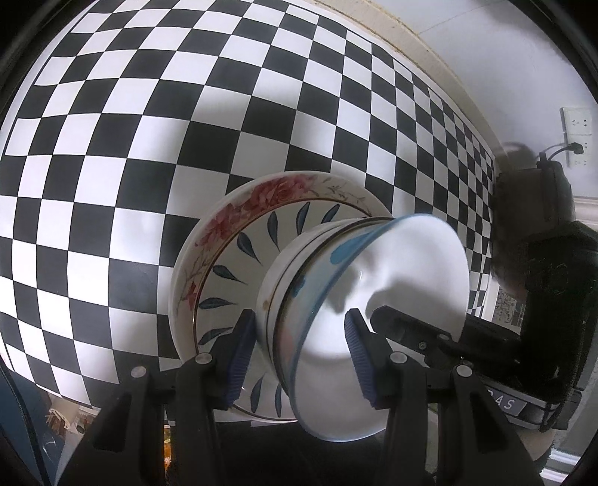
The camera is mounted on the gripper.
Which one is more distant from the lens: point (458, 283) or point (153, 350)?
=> Point (153, 350)
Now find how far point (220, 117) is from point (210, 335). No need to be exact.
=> 166 mm
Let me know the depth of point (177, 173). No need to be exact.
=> 147 mm
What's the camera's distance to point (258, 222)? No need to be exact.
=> 138 mm
